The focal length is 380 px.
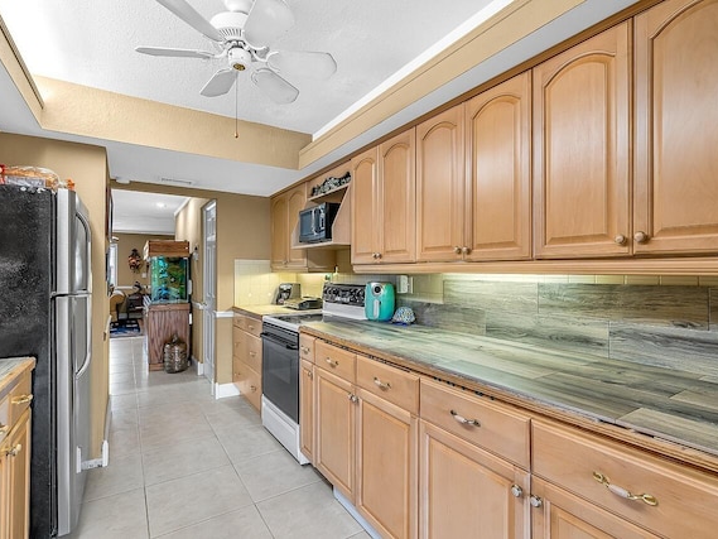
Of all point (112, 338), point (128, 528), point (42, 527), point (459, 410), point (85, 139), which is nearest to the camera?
point (459, 410)

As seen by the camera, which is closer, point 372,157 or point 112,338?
point 372,157

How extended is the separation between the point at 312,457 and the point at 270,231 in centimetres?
260

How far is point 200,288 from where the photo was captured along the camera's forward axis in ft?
16.2

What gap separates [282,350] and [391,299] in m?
0.88

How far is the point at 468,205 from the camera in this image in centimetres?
182

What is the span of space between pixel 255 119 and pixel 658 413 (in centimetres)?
278

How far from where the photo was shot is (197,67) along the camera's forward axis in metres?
2.06

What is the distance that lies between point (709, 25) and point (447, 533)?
1.84 metres

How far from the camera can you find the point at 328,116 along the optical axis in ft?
8.89

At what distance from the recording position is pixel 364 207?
2601 millimetres

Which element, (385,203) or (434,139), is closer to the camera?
(434,139)

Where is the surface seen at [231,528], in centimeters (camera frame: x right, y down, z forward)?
(-66, 134, 196)

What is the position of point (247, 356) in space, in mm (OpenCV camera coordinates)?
(-1065, 834, 3625)

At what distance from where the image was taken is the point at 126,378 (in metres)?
4.66

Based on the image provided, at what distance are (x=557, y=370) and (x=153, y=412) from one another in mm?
3559

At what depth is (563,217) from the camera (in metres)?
1.43

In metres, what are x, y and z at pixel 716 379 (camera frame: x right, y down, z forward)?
(1.21, 0.37, 1.28)

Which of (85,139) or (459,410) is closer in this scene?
(459,410)

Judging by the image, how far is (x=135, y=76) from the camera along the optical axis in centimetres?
214

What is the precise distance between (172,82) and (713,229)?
2.58m

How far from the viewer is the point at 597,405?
103cm

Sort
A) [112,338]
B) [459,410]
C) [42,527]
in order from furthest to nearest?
1. [112,338]
2. [42,527]
3. [459,410]
